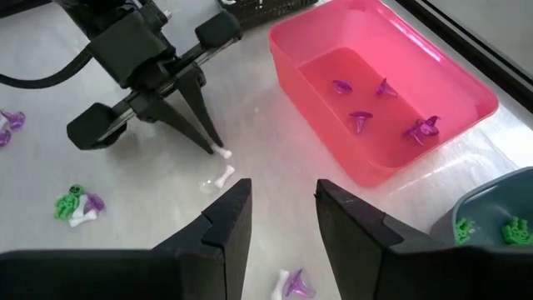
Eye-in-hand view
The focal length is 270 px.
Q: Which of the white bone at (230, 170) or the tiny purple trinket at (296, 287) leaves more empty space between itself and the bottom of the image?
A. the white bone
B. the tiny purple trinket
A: A.
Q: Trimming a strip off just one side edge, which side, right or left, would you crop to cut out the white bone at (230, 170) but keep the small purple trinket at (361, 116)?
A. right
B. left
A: B.
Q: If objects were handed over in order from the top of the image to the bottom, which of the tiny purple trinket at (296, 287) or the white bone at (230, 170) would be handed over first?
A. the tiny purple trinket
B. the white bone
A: B.
